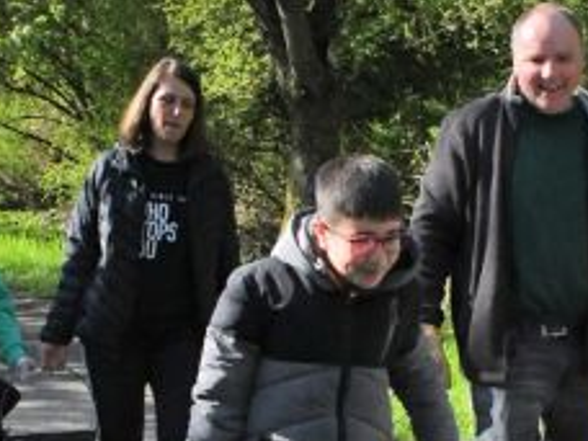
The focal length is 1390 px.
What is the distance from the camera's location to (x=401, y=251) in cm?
332

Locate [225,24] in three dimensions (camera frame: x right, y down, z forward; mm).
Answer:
(-808, -2342, 16777)

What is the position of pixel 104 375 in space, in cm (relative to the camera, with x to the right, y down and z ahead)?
(-67, 55, 498)

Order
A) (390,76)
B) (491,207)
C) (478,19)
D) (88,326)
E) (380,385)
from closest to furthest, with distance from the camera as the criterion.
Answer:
(380,385) → (491,207) → (88,326) → (478,19) → (390,76)

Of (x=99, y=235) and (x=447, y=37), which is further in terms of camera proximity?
(x=447, y=37)

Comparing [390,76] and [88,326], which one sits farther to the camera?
[390,76]

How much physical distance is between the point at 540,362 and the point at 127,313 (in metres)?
1.50

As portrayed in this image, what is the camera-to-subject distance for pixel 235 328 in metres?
3.37

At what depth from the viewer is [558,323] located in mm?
4177

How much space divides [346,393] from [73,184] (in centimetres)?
1784

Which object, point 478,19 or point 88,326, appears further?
point 478,19

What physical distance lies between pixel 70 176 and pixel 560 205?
1735cm

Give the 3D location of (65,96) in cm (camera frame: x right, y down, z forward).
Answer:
(-360, -196, 2243)

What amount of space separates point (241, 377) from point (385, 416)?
0.39 meters

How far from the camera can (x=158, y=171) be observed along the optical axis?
492cm

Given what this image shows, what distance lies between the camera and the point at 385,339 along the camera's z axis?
343cm

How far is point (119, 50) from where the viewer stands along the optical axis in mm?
19123

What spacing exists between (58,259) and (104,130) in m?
3.73

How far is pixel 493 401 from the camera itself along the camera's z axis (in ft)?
13.9

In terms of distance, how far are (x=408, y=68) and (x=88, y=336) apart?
34.6 ft

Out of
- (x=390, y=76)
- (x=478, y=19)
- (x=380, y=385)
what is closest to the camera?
(x=380, y=385)

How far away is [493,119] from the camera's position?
4.15 m

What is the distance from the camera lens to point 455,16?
1291 centimetres
